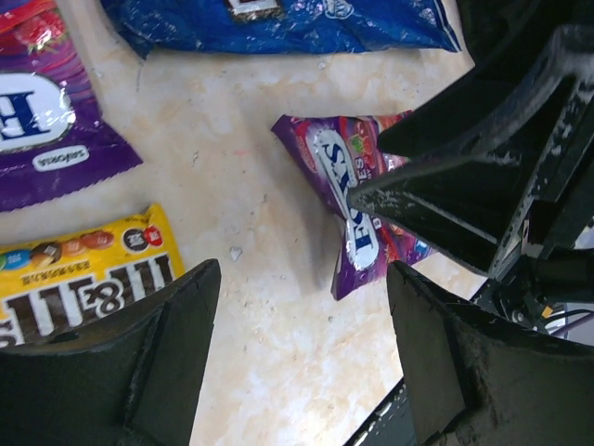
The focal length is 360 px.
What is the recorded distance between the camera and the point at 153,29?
0.196m

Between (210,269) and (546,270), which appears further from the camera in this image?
(546,270)

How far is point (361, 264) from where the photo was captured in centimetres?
24.0

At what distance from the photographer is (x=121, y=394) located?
0.232ft

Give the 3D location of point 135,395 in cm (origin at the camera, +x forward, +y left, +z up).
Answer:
(7.7, 3.6, -3.7)

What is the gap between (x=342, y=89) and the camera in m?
0.305

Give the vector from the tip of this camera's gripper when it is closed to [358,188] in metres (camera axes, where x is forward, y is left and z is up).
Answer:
(0.037, -0.028, 0.037)

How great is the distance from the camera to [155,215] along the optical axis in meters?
0.197

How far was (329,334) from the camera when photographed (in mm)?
268

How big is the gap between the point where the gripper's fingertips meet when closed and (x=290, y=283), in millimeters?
108

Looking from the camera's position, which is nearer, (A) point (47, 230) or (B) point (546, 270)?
(A) point (47, 230)

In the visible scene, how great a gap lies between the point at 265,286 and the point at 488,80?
6.84 inches

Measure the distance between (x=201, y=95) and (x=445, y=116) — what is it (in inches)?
5.87

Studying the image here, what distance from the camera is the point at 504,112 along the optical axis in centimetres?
11.9

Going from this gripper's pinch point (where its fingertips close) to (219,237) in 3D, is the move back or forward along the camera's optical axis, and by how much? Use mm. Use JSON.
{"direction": "forward", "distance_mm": 80}

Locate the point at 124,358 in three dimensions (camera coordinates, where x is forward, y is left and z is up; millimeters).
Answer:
(72, 36, -27)

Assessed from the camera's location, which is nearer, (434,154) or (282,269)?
(434,154)

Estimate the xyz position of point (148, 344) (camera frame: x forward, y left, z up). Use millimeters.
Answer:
(82, 35, -28)

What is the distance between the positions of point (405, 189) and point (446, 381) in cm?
9.9

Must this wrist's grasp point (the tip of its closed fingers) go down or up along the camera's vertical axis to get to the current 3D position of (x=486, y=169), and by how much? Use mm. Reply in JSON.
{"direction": "up", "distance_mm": 40}

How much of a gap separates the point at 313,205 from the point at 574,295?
0.331 m

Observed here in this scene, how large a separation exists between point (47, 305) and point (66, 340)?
0.358 feet

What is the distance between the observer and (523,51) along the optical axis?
0.157m

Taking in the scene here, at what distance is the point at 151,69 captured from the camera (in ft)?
0.713

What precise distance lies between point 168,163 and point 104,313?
93mm

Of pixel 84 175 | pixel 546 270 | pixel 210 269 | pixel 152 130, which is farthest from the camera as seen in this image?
pixel 546 270

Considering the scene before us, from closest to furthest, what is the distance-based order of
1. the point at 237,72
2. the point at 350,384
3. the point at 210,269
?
the point at 210,269 → the point at 237,72 → the point at 350,384
